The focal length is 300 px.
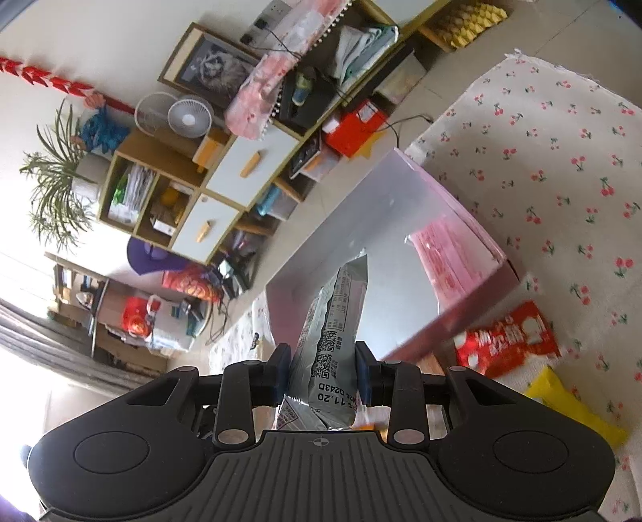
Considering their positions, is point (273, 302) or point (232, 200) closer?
point (273, 302)

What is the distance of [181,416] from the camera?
0.210 ft

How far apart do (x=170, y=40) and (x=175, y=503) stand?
134.4cm

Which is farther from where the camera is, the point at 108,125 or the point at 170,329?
the point at 170,329

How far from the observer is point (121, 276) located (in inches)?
66.55

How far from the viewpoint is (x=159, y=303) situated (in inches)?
66.06

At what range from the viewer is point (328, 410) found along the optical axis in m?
0.104

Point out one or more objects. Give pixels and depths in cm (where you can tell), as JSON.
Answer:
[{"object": "silver snack packet", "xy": [335, 341], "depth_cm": 12.5}, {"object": "cherry-print cloth", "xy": [562, 181], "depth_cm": 18.2}, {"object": "red snack bag", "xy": [508, 341], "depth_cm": 17.0}, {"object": "yellow packet", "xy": [570, 406]}]

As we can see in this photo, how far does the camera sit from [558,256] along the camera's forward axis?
175mm

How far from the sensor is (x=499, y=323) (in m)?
0.183

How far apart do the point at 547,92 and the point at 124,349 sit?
2.706 meters

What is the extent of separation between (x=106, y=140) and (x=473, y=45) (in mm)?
1496

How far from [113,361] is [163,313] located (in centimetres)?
100.3

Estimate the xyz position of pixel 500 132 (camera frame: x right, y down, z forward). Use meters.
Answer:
(0.186, -0.151, 0.245)

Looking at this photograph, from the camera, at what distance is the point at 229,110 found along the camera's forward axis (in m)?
0.950

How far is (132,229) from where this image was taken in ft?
3.809

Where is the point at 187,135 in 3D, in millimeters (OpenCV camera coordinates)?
(-534, -558, 1007)

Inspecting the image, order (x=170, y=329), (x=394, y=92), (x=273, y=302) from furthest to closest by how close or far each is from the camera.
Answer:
(x=170, y=329), (x=394, y=92), (x=273, y=302)
